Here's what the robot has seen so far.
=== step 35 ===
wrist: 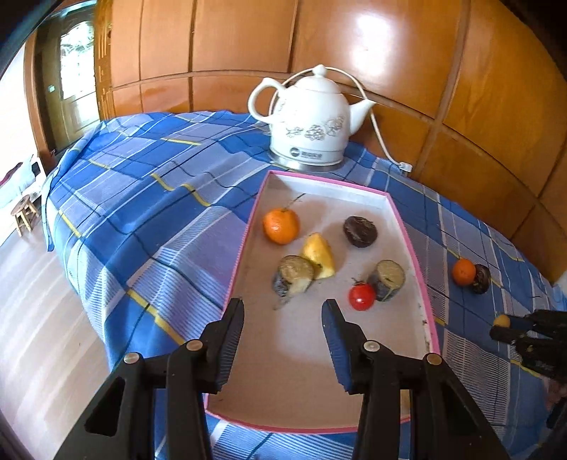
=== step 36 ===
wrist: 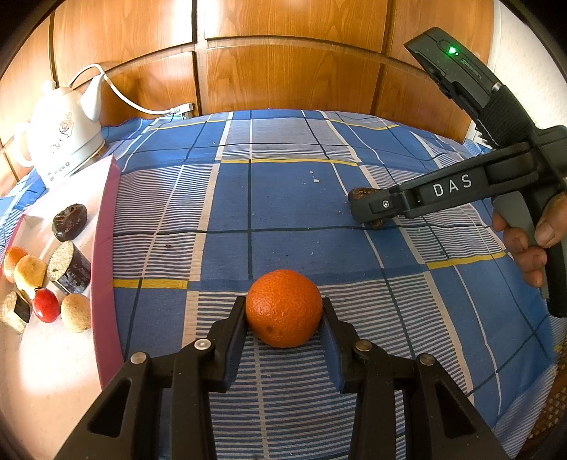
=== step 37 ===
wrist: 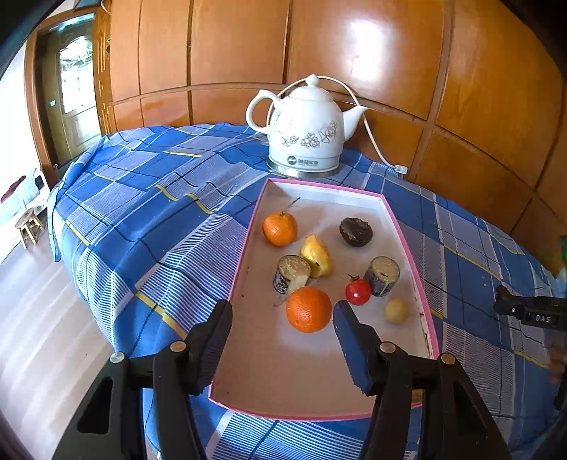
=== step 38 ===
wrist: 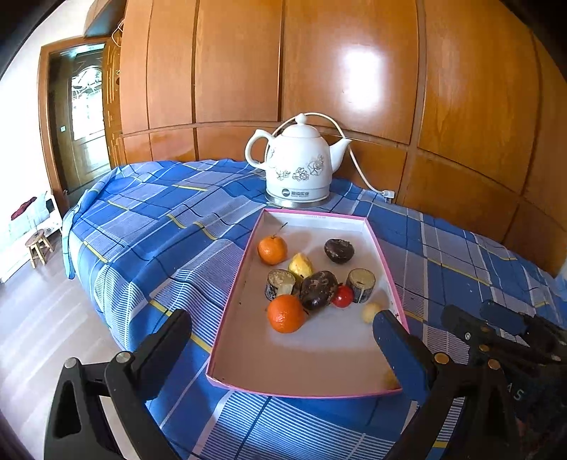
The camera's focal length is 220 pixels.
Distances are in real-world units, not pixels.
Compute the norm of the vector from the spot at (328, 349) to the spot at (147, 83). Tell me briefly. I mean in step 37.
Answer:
Straight line: 111.2 cm.
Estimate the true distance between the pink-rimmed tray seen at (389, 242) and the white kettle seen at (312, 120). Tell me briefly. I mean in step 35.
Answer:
approx 22.6 cm
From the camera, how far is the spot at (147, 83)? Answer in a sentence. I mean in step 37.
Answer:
The spot at (147, 83) sits about 61.1 cm away.
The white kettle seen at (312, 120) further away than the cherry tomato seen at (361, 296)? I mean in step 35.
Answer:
Yes
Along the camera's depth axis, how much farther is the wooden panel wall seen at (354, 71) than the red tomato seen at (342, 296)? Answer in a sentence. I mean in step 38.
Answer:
Depth difference is 16.7 cm.
